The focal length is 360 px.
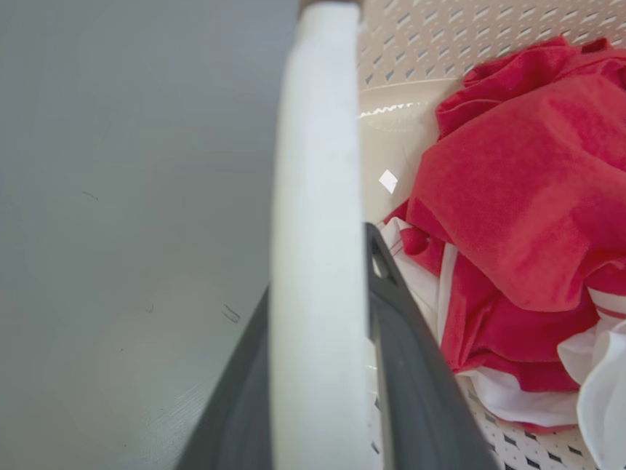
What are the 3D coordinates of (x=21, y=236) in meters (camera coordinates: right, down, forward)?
(-0.272, 0.001, 0.330)

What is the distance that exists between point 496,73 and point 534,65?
1.7 cm

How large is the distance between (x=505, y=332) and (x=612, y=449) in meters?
0.061

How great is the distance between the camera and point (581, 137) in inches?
5.35

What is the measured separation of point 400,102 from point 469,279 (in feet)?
0.317

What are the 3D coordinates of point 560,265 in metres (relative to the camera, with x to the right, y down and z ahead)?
(0.103, 0.013, 0.144)

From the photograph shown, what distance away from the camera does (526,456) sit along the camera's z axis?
0.161 meters

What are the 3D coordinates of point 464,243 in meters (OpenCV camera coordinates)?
(0.066, 0.004, 0.153)

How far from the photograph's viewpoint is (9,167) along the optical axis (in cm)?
34.2

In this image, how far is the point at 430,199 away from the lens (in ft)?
0.529

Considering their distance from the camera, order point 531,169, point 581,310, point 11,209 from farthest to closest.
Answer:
point 11,209 > point 581,310 > point 531,169

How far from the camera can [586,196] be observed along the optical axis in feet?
0.430

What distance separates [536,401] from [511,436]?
0.068 ft

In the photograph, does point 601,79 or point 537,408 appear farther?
point 537,408

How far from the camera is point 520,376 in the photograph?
0.587ft

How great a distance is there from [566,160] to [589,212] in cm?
2.4

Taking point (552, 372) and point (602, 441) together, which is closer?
point (602, 441)

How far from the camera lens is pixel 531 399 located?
0.174m

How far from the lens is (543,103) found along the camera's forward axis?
13.3cm

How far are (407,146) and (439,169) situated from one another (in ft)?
0.118

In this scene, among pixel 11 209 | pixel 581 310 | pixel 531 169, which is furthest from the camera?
pixel 11 209

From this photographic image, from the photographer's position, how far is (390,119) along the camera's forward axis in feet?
0.609

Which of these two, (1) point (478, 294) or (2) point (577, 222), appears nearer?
(2) point (577, 222)
